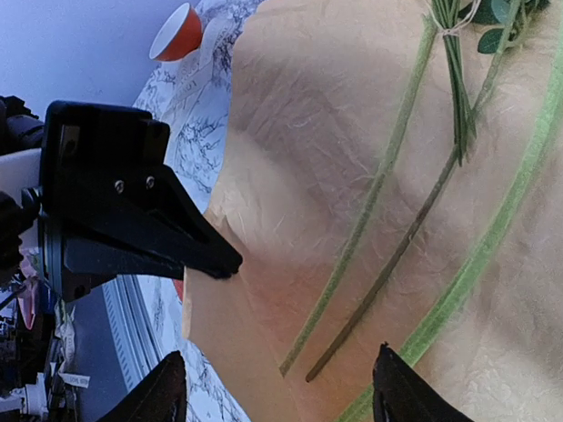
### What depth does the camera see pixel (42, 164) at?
about 11.7 cm

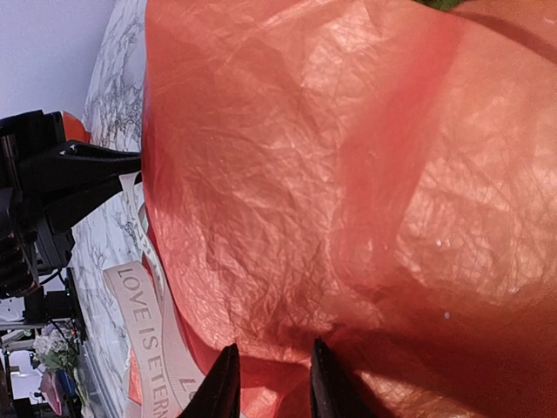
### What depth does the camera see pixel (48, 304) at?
about 48.5 cm

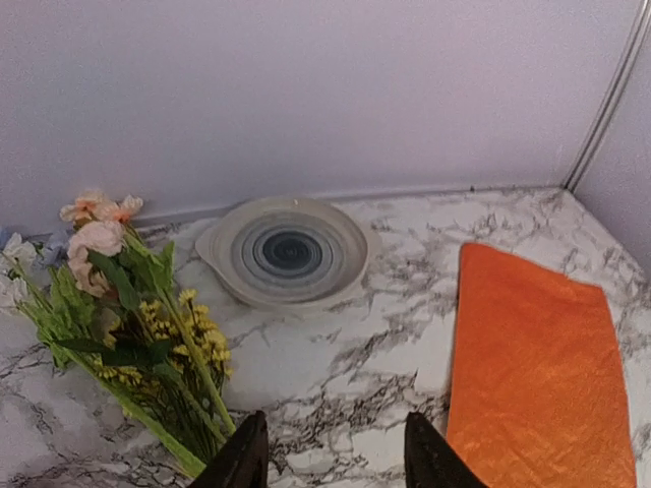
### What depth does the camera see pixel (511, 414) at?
about 27.7 cm

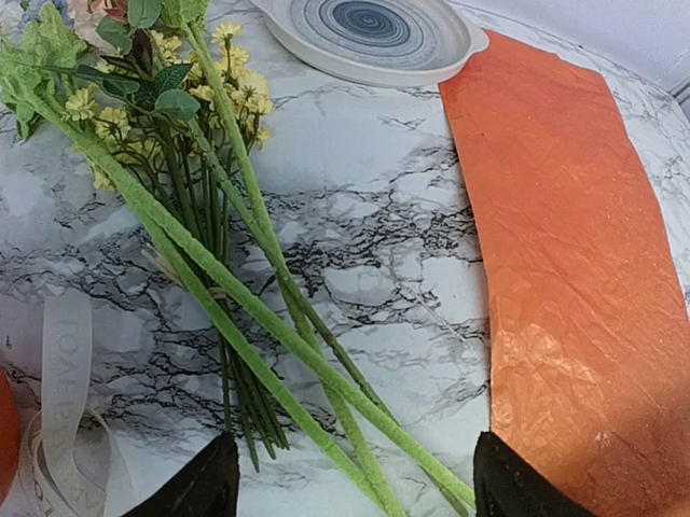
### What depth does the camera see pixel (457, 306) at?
about 20.9 cm

